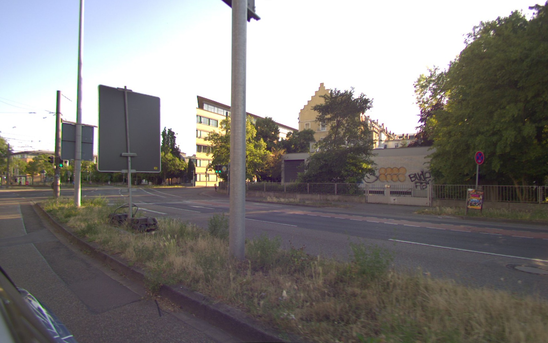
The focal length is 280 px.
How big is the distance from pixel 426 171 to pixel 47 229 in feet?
100

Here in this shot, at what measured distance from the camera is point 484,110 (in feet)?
52.0

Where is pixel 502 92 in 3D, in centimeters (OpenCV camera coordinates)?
(1312, -427, 1605)

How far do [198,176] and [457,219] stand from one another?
6286 cm

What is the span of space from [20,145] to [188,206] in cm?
3552

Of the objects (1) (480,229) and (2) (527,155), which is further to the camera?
(2) (527,155)

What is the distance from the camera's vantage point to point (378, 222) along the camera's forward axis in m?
11.0

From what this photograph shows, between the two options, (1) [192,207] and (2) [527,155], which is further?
(1) [192,207]

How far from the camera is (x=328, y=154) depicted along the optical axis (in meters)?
23.1

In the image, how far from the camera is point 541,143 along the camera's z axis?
13.5 m

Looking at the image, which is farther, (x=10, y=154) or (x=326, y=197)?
(x=10, y=154)

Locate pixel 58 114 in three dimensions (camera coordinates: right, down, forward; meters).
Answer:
(-15.95, -4.11, 21.48)

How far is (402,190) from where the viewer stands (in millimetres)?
30122

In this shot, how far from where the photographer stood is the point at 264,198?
2259cm

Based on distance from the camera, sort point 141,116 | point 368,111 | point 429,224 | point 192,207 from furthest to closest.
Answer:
point 368,111 → point 192,207 → point 429,224 → point 141,116

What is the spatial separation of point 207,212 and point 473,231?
37.2 feet

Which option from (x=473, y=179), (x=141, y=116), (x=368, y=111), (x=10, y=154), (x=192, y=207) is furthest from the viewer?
(x=10, y=154)

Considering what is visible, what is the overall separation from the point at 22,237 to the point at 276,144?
40.4 metres

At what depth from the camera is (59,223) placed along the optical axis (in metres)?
8.82

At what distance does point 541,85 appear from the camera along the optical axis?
14.2 meters

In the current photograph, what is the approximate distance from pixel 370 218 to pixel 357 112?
14.3 meters

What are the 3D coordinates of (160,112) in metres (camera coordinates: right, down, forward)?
(-2.98, -1.53, 7.75)

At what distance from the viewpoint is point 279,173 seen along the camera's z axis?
121 ft
